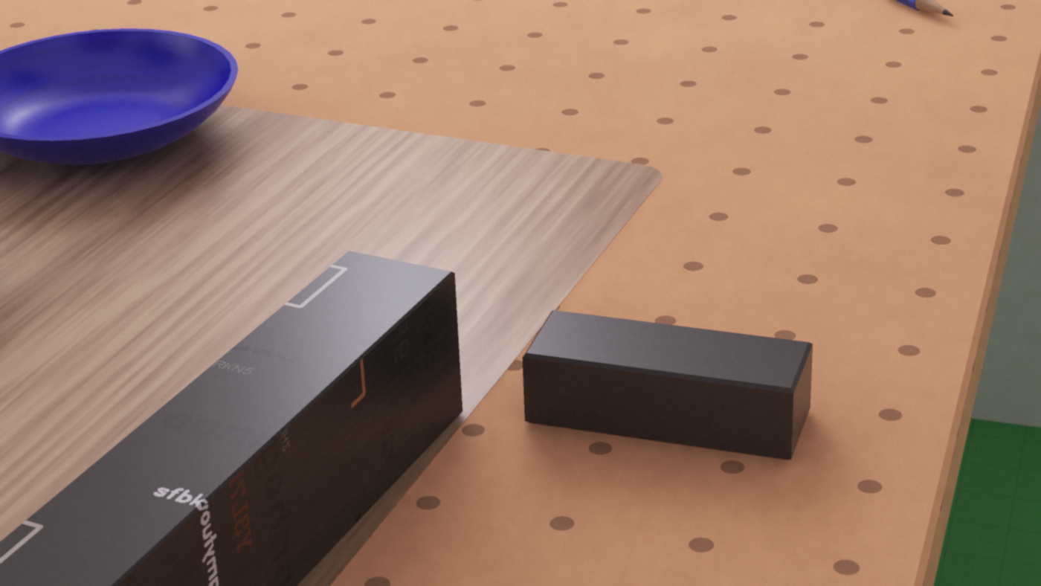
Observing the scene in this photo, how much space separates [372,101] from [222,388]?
32.5 cm

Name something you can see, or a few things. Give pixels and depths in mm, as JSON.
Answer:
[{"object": "bowl", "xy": [108, 93], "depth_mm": 857}]

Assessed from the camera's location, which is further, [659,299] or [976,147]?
[976,147]

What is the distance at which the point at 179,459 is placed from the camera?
1.691 ft

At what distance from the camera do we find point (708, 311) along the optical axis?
68.0 centimetres

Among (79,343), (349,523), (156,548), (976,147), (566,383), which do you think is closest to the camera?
(156,548)

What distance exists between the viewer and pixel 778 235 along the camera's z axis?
0.728 metres

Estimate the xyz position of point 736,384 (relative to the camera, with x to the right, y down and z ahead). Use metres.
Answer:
(0.064, 0.027, 0.590)

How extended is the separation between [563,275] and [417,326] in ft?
0.422

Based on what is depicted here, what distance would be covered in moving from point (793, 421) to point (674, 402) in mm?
36

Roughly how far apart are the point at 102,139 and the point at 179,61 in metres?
0.100

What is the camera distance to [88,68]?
2.835 ft

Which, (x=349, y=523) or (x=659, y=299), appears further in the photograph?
(x=659, y=299)

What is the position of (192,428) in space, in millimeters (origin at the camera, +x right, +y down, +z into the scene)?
(-87, 36, 529)

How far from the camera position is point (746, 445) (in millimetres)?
599

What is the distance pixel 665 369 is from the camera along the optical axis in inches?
23.51

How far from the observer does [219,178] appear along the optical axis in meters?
0.788

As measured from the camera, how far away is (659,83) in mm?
859
